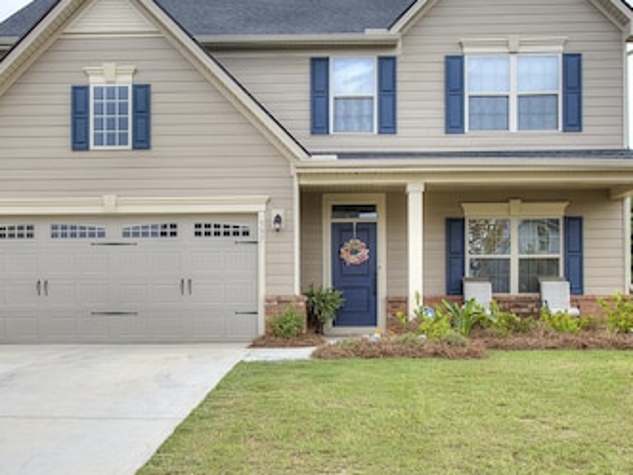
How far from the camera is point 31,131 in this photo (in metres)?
11.7

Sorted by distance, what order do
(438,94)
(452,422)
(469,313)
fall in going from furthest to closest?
(438,94)
(469,313)
(452,422)

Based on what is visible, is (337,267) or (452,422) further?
(337,267)

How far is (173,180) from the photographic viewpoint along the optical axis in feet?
38.1

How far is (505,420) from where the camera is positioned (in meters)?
5.69

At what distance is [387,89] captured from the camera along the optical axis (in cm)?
1286

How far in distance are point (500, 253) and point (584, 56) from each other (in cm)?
407

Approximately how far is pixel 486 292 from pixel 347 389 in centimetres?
614

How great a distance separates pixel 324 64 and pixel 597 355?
7254 millimetres

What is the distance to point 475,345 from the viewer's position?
9503 millimetres

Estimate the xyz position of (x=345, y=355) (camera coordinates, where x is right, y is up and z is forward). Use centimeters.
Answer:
(41, -166, 952)

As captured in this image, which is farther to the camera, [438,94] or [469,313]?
[438,94]

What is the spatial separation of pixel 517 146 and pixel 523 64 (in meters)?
1.60

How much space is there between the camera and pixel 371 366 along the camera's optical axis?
856 cm

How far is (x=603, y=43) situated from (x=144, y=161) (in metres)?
8.85

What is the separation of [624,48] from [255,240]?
25.8ft

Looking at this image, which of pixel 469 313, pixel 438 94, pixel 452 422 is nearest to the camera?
pixel 452 422

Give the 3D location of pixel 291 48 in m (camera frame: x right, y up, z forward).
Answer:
(-0.49, 3.69, 13.00)

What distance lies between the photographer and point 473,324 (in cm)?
1103

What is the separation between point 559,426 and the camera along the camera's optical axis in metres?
5.50

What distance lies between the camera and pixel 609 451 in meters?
4.80

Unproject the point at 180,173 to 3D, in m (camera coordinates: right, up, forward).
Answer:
(-2.37, 1.12, 11.61)

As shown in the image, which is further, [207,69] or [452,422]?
[207,69]
